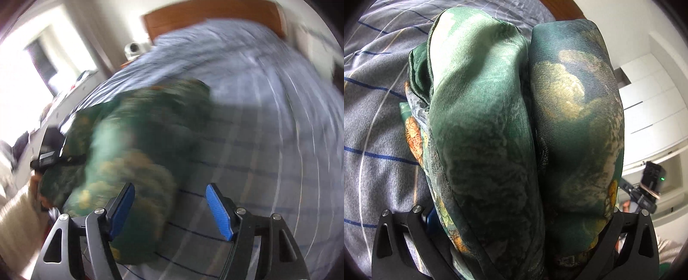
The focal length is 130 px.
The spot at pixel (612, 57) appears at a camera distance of 1.54 metres.
